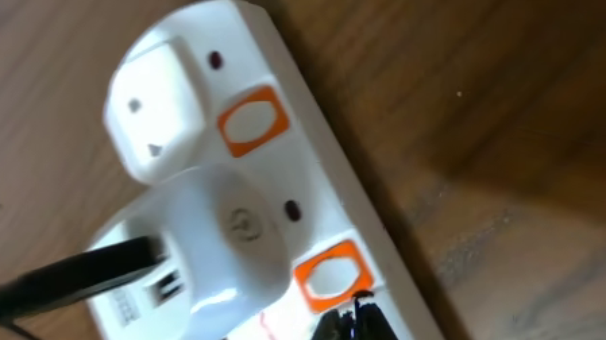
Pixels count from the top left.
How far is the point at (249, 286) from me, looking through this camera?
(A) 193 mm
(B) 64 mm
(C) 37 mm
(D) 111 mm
D

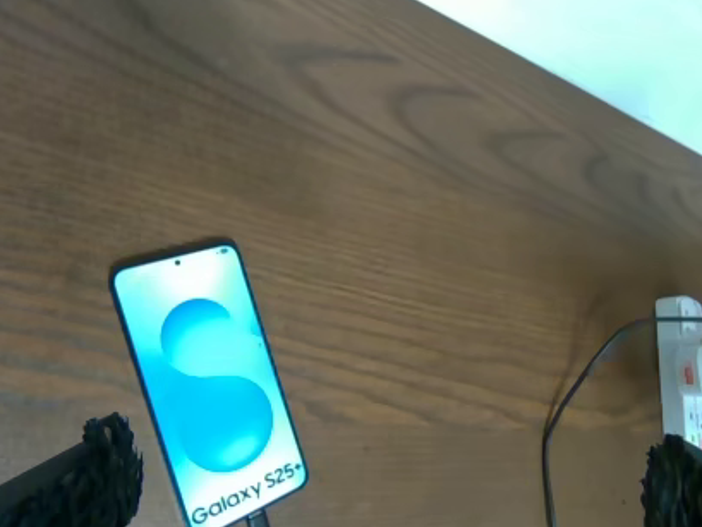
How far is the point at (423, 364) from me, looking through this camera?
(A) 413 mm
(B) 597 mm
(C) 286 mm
A

